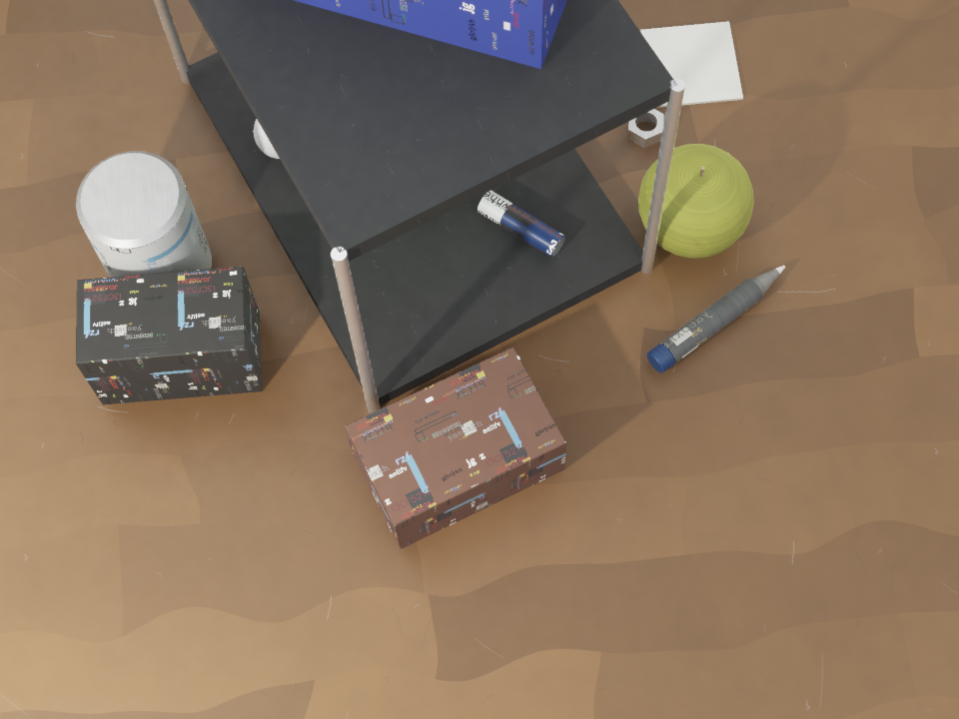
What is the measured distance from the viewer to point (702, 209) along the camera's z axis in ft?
3.697

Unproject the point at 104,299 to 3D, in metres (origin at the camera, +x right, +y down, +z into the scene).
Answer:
(-0.253, -0.041, 1.100)

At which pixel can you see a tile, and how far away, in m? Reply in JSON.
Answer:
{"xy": [699, 60], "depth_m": 1.251}

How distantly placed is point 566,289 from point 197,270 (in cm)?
26.1

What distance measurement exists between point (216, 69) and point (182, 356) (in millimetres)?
268

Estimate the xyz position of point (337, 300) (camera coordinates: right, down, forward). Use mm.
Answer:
(-102, -42, 1166)

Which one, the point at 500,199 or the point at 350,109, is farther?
the point at 500,199

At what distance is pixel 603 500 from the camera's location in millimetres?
1121

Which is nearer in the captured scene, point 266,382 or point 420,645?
point 420,645

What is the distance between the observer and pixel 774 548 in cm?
110.6

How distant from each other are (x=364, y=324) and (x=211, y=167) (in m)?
0.182

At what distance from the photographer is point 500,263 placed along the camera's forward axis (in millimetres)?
1175

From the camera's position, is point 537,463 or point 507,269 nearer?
point 537,463

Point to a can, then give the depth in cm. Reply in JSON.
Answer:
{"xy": [141, 217], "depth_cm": 108.8}

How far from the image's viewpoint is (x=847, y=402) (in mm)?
1145

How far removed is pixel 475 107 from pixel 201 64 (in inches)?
14.37

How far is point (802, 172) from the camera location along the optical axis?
1.215 metres

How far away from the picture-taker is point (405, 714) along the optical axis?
106.8cm

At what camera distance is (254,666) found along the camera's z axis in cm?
108.2
